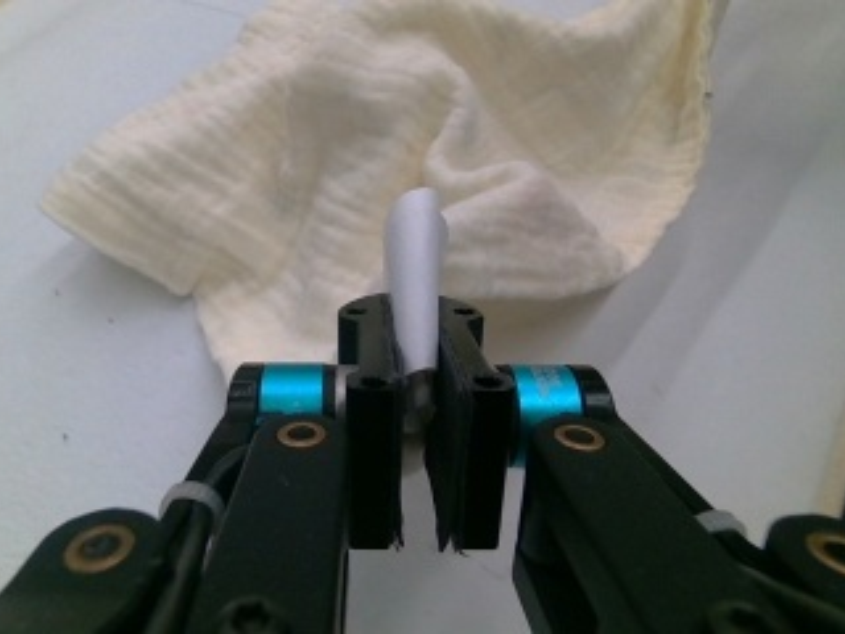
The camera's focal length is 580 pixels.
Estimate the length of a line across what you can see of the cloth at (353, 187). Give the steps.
Actual span ≈ 23.6 cm
Opposite edges: (51, 187), (693, 187)
Apparent span = 693 - 51 = 642 px
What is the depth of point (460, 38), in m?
0.19
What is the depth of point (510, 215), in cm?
17.0
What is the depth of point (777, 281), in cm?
19.1
